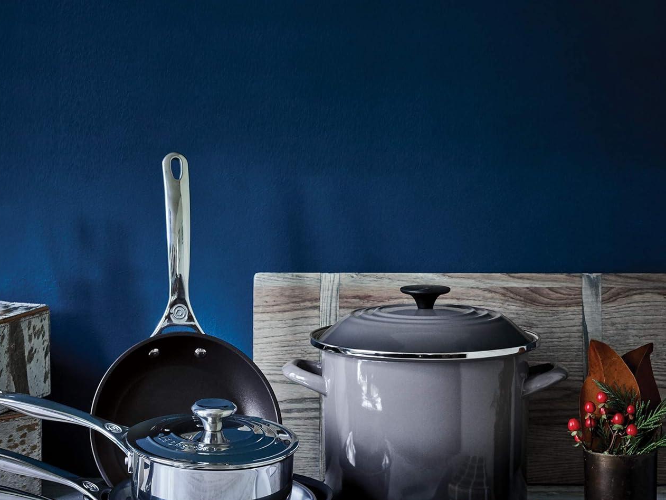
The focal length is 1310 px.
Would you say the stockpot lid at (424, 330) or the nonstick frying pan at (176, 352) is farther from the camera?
the nonstick frying pan
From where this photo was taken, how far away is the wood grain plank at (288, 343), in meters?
1.59 meters
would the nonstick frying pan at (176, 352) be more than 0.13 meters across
yes
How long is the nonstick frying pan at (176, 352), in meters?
0.39 meters
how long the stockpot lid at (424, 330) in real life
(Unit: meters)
0.24 meters
